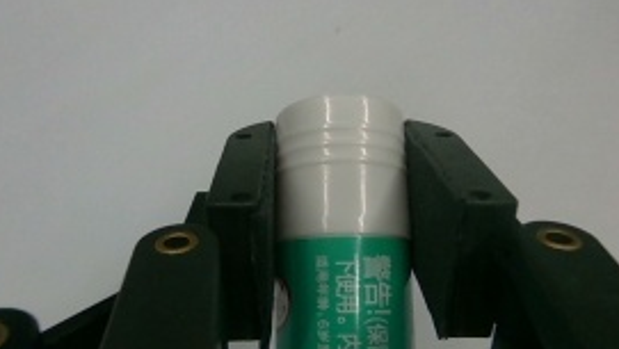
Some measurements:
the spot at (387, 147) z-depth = 100 mm
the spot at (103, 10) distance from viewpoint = 221 mm
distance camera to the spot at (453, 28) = 222 mm
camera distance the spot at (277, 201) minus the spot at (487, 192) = 21 mm
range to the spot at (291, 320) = 91 mm
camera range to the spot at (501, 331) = 79 mm
